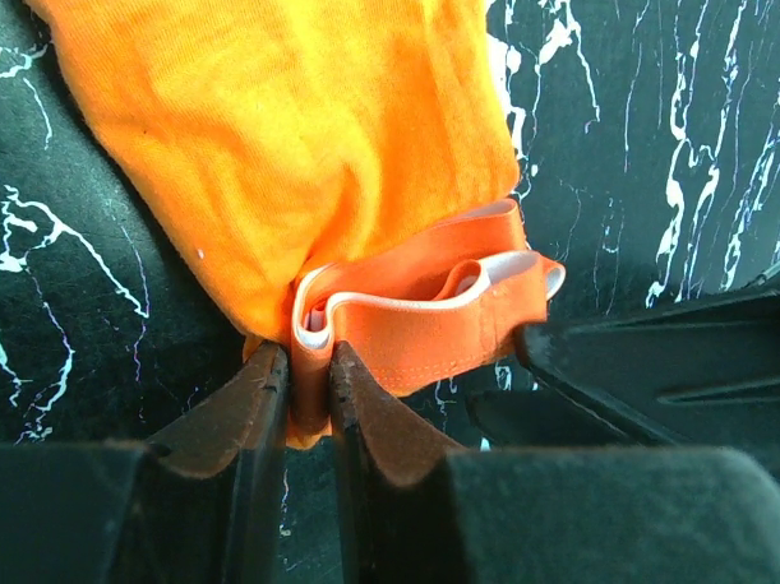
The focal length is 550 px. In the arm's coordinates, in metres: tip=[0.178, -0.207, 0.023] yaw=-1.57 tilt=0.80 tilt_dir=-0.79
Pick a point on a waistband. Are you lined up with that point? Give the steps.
Waistband: at (423, 304)
Where the gripper would land if it went straight down: (281, 332)
Error right in the picture ≈ 0.022 m
Error up in the picture ≈ 0.014 m
Picture right, in the arm's axes = (cos(yaw), sin(yaw)) = (cos(-1.57), sin(-1.57)) = (0.001, -1.000)
Picture up, in the arm's axes = (-sin(yaw), cos(yaw)) = (1.000, 0.001)
Move = error right * picture right + error up * picture up = 0.022 * (0.001, -1.000) + 0.014 * (1.000, 0.001) = (0.014, -0.022) m
Target = tip + move = (0.178, -0.207) + (0.014, -0.022) = (0.192, -0.229) m
Distance to move = sqrt(0.014^2 + (-0.022)^2) = 0.026 m
Lined up (within 0.02 m)? 0.026 >= 0.02, so no
